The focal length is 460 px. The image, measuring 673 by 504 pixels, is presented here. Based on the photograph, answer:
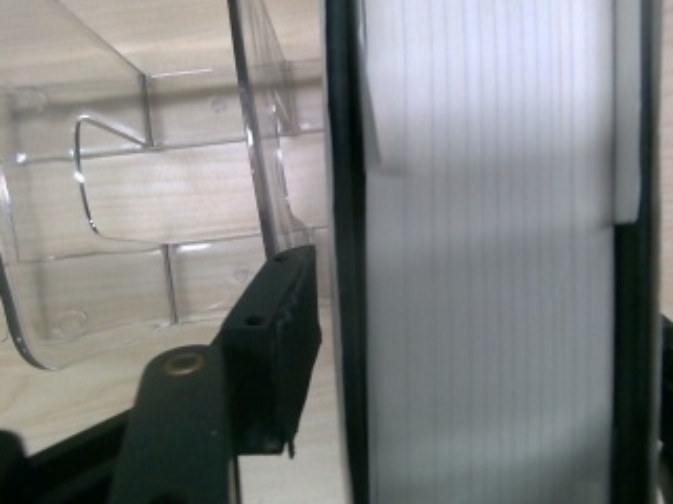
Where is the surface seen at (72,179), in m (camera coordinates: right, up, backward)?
(-0.148, 0.041, -0.271)

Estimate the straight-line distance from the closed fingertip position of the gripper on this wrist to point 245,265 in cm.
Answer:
17.4

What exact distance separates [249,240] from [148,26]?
134 millimetres

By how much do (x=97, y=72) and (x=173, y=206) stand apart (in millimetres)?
85

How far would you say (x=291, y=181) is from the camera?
0.881ft

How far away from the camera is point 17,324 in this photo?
14.7cm

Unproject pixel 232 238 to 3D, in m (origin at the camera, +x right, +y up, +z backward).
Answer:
(-0.059, 0.008, -0.270)

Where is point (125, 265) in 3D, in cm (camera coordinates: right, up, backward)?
(-11.9, -0.8, -27.2)

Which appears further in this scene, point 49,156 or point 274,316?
point 49,156

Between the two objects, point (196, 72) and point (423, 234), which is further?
point (196, 72)

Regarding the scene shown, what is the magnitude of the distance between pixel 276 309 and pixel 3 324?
0.860ft

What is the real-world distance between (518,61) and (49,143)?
0.284 meters

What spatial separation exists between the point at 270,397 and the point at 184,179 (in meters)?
0.218

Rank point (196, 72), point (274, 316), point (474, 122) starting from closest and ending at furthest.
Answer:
point (474, 122), point (274, 316), point (196, 72)

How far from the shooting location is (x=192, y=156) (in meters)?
0.270

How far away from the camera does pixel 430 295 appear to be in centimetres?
6.1

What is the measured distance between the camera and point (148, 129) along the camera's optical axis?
0.270m

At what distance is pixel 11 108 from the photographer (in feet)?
0.889

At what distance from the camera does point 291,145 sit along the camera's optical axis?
26.8 cm

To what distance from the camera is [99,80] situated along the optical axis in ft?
0.879

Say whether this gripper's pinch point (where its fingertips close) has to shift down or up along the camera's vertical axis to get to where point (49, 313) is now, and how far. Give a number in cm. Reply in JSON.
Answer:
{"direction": "down", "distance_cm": 2.7}

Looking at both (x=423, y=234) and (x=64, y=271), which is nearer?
(x=423, y=234)

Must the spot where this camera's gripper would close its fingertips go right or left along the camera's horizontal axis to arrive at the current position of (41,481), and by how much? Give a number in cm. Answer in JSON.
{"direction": "left", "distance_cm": 6.0}

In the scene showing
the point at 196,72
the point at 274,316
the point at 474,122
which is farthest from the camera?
the point at 196,72

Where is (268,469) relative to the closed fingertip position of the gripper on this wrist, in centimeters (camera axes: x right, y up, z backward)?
(-6.1, -12.1, -16.2)

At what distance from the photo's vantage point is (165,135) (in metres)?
0.270

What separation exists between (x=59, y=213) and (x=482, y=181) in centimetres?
27.5
